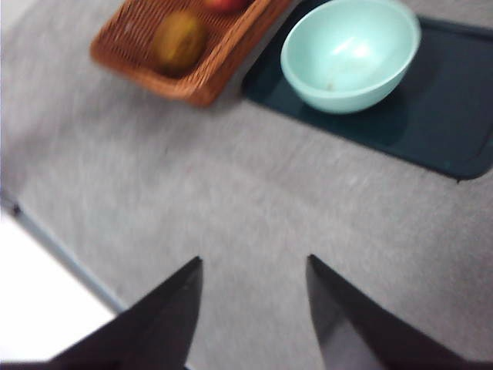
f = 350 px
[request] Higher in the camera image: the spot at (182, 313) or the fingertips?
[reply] the fingertips
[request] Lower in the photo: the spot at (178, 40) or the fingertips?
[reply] the fingertips
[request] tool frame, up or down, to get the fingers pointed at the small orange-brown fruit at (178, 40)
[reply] up
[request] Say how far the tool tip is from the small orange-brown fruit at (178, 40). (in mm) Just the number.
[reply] 360
